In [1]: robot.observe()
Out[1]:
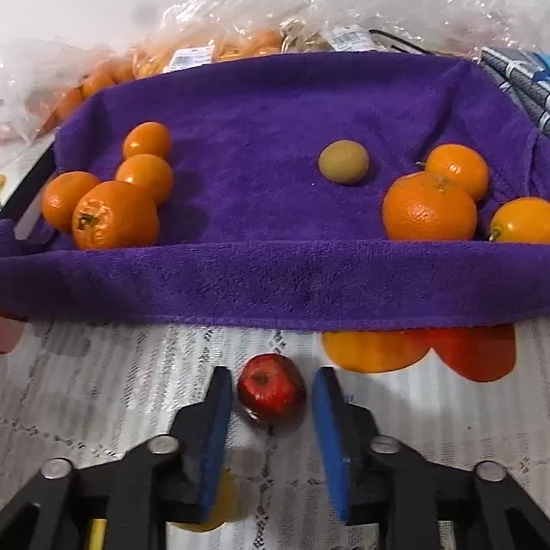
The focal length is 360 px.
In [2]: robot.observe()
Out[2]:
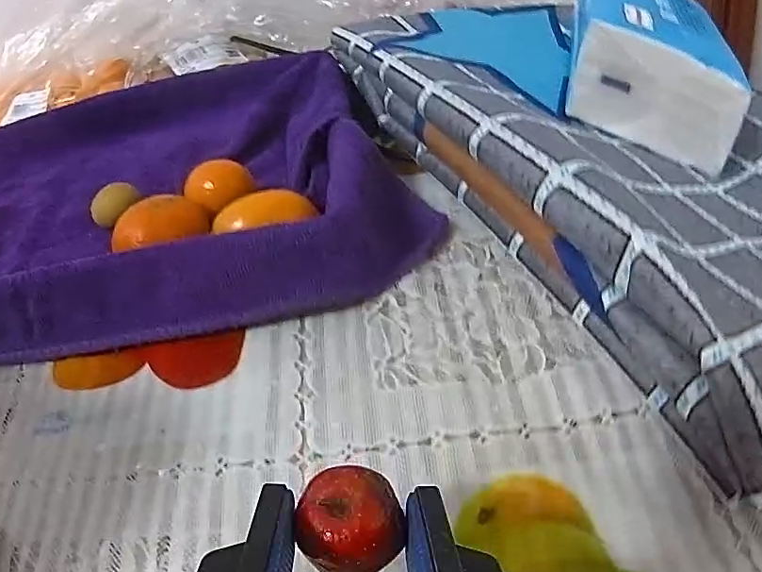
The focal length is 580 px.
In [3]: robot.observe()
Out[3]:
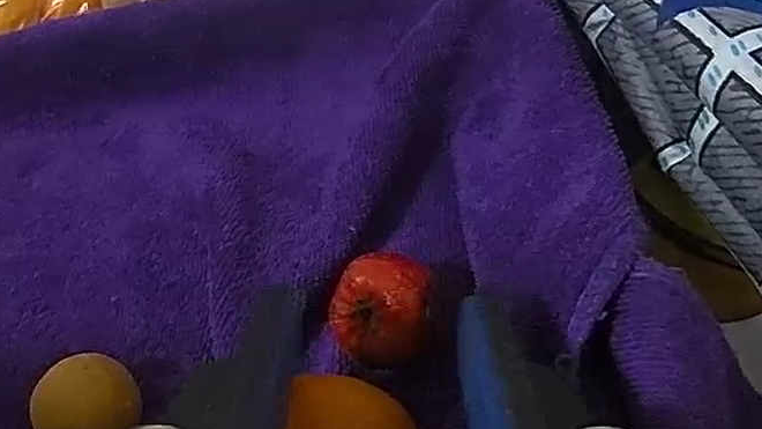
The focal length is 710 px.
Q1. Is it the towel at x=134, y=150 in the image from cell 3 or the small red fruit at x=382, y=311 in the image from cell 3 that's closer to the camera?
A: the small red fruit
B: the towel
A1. A

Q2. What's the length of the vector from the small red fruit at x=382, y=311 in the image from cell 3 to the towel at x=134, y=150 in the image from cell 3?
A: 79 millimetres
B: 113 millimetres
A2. B

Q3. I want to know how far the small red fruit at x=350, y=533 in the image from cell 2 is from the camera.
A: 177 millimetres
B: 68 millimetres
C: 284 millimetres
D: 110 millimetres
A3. D

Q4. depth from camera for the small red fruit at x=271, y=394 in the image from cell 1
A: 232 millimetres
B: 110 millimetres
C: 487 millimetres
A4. B

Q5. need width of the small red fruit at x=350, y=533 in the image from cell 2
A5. 22 millimetres

